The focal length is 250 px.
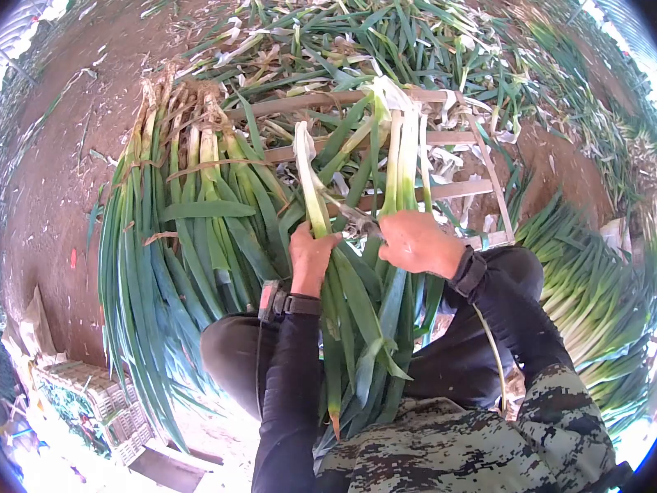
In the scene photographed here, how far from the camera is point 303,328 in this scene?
1.194 feet

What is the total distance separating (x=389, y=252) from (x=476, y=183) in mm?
507

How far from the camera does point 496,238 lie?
0.650 metres

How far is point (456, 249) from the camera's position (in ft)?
1.018

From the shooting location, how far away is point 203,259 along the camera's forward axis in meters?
0.496

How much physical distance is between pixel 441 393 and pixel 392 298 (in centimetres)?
23.0

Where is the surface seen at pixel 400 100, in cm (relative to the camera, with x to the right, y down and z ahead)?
(20.6, -41.1, 61.0)

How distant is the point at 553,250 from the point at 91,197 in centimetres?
227.0

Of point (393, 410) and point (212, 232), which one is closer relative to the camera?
point (393, 410)

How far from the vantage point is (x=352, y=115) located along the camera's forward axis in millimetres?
636

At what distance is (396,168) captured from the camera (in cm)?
61.7

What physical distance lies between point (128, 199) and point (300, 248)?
0.407 m

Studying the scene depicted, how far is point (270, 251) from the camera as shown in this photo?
1.960 ft

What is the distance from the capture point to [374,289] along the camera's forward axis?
19.73 inches

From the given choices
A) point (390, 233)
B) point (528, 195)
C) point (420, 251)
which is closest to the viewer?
point (420, 251)

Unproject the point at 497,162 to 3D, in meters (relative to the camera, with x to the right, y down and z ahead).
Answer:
(0.804, -0.390, 0.953)

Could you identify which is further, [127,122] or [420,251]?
[127,122]

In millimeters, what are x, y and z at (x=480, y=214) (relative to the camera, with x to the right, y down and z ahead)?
(664, -134, 950)

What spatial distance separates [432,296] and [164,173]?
0.758 metres

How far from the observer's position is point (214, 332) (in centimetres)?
35.1

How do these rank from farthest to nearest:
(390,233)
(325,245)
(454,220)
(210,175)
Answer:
1. (454,220)
2. (210,175)
3. (325,245)
4. (390,233)

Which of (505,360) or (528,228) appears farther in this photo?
(528,228)

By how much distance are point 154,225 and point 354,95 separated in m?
0.679
